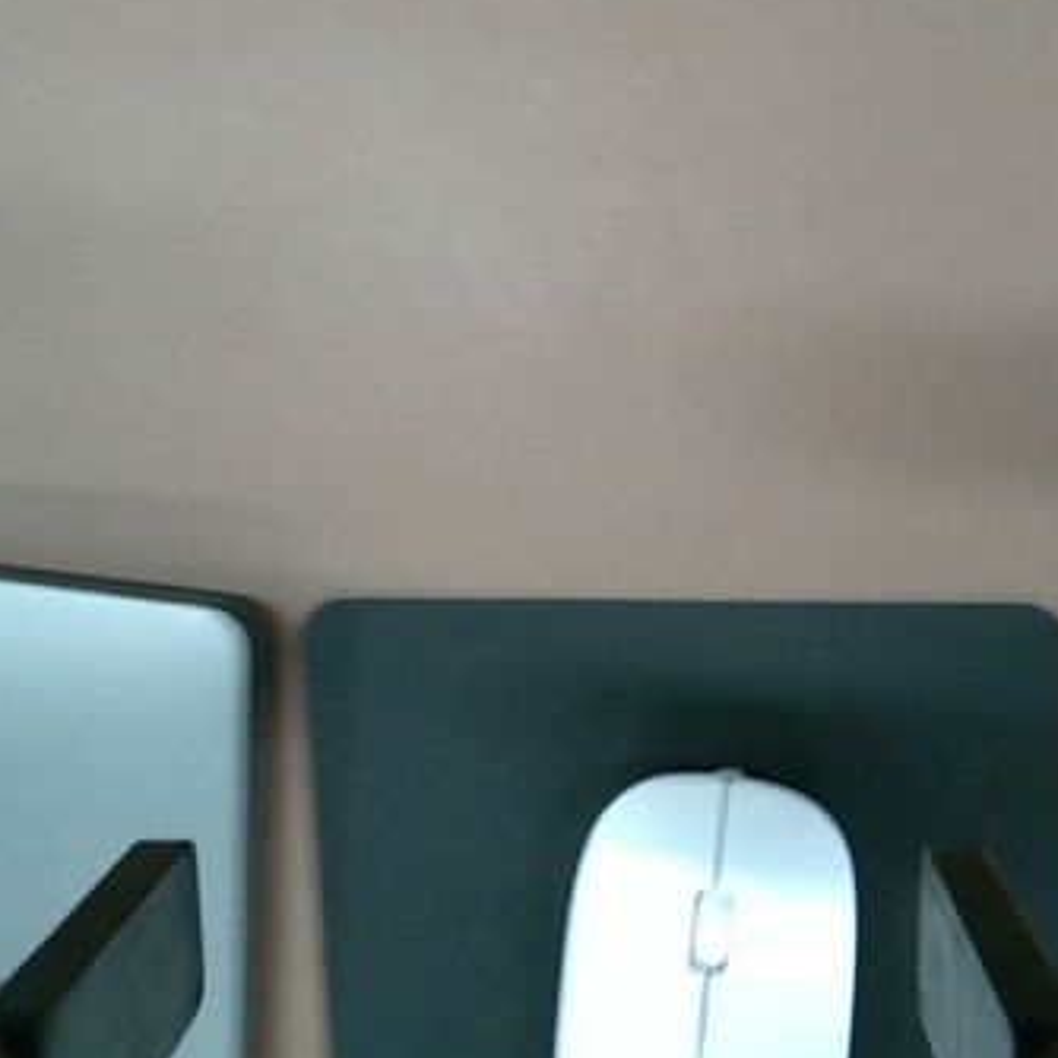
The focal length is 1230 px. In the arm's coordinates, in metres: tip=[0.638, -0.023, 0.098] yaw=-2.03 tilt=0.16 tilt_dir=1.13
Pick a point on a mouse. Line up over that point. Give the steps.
Mouse: pixel (714, 907)
Where the gripper would land: (660, 703)
Gap right in the image ≈ 0.012 m
Gap up in the image ≈ -0.036 m
Image right, in the arm's axes = (cos(yaw), sin(yaw)) = (cos(-2.03), sin(-2.03)) = (-0.443, -0.896)
Image up, in the arm's axes = (-sin(yaw), cos(yaw)) = (0.896, -0.443)
Move = gap right × image right + gap up × image up = 0.012 × (-0.443, -0.896) + (-0.036) × (0.896, -0.443) = (-0.038, 0.005) m
New position = tip + move = (0.638, -0.023) + (-0.038, 0.005) = (0.600, -0.018) m
Distance to move = √((-0.038)² + 0.005²) = 0.038 m
Lined up to begin with (within 0.02 m)? 0.038 ≥ 0.02, so no
